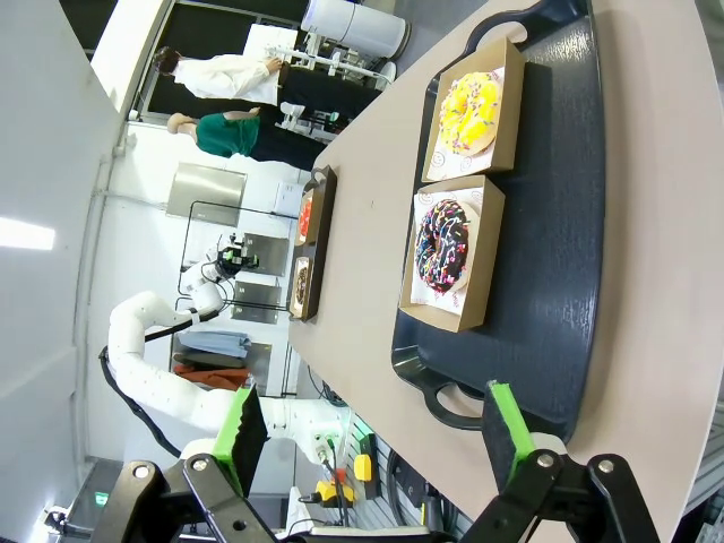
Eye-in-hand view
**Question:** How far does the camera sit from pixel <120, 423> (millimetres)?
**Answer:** The depth is 3734 mm.

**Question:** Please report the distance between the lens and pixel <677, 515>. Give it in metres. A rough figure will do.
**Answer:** Estimated at 0.16 m.

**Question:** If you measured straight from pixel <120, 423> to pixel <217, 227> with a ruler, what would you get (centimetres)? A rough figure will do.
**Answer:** Close to 242 cm.

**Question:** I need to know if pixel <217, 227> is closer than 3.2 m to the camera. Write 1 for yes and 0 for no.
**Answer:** 0

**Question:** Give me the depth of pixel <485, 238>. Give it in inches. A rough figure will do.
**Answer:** 14 in.

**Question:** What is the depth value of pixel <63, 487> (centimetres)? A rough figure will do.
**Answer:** I'd estimate 284 cm.

